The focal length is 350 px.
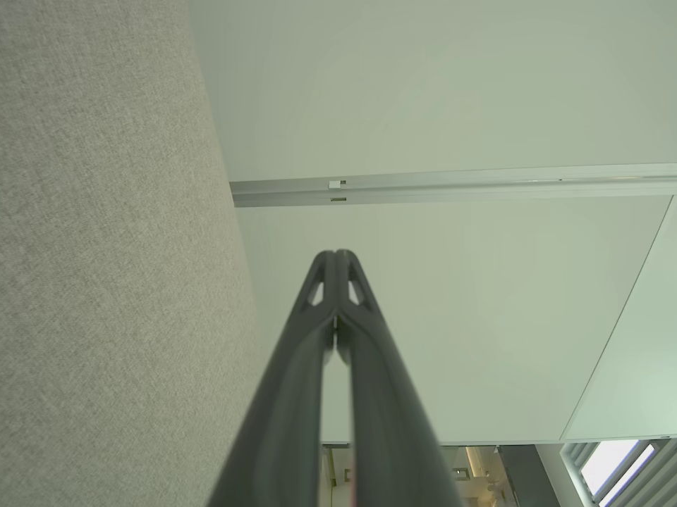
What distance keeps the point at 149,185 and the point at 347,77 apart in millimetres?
465

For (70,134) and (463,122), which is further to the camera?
(463,122)

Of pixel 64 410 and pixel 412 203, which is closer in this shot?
pixel 64 410

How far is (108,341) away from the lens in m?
0.183

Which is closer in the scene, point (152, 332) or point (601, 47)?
point (152, 332)

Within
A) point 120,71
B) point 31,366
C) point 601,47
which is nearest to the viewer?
point 31,366

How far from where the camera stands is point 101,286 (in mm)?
178

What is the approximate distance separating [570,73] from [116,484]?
79.0cm

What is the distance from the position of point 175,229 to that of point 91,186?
0.086 meters

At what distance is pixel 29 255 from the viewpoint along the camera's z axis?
0.137 metres

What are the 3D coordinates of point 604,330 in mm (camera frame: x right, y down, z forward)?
(689, 201, 905)

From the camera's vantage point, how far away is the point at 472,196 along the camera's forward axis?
71.2 cm

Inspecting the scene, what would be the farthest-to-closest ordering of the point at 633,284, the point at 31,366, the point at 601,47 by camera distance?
the point at 633,284 → the point at 601,47 → the point at 31,366

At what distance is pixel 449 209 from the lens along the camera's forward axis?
729mm

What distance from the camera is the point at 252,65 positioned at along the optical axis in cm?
58.1

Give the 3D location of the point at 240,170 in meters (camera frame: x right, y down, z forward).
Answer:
(-0.201, -0.170, 0.692)

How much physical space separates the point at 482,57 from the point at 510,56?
0.155ft

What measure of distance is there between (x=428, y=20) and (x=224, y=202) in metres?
0.453

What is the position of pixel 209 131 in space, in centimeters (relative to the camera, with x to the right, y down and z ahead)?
(-13.3, -12.5, 34.4)

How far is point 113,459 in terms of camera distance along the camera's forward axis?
0.184m

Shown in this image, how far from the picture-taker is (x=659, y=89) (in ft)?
1.940

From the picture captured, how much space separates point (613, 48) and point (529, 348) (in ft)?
2.334

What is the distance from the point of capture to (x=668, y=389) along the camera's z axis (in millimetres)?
1019
